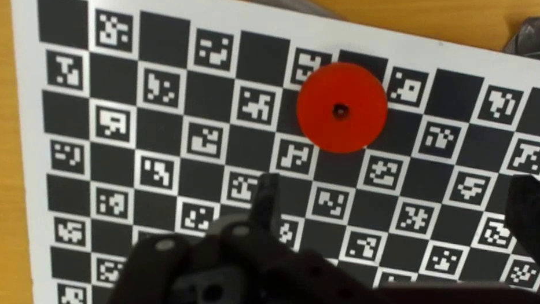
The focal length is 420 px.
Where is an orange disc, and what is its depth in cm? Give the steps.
Location: (343, 103)
Endpoints: (342, 62), (342, 153)
Span in the image = 153 − 62 = 91 px
Physical span ≈ 3.7 cm
Distance from the camera = focal length × physical span ÷ span in the image = 420 × 3.7 ÷ 91 = 17.1 cm
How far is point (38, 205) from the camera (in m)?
0.200
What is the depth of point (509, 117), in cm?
17.8
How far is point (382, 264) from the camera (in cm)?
20.7
